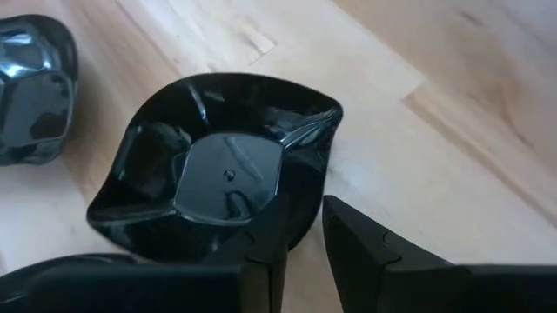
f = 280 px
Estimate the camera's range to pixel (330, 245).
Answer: 0.10 meters
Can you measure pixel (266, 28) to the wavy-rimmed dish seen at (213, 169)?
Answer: 0.10 meters
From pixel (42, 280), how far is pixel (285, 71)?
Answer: 0.14 meters
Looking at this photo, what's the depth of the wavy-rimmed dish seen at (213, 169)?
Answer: 0.12 meters
